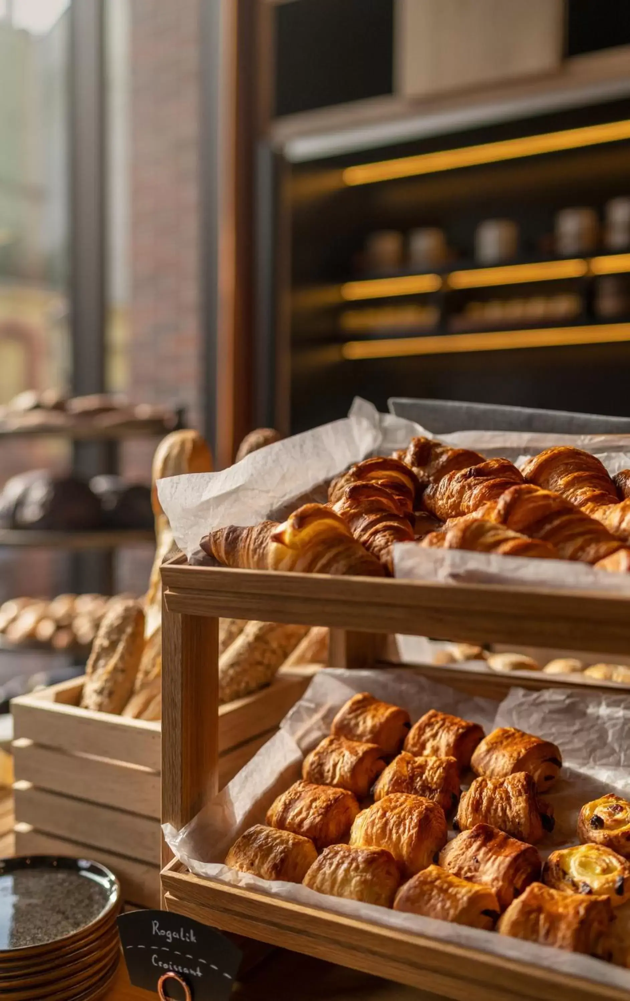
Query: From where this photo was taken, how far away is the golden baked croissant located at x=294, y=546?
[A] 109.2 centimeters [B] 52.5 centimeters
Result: A
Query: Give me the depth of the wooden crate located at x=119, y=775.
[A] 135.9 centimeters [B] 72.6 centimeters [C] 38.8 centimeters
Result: A
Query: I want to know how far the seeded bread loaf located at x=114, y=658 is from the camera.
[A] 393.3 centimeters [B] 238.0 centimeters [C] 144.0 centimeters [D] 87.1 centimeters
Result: C
